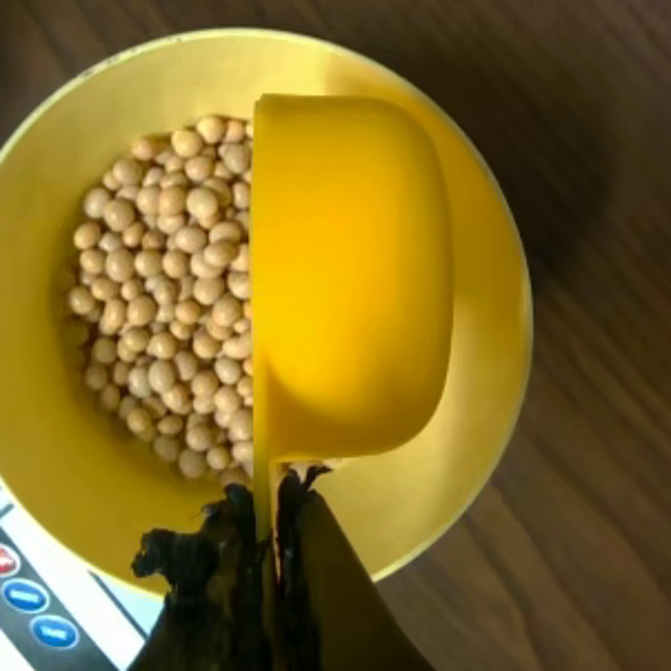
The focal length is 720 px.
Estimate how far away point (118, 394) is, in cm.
18.2
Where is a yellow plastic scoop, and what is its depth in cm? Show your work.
Location: (349, 225)
Edge pixels: (352, 98), (352, 456)
Size in pixels = 456 − 98 = 358 px
Actual size ≈ 5.4 cm
Depth = focal length × actual size / size in pixels = 720 × 5.4 / 358 = 10.9 cm
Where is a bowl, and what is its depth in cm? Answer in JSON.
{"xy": [87, 481], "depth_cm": 16.8}
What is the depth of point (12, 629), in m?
0.225
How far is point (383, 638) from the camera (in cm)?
6.1
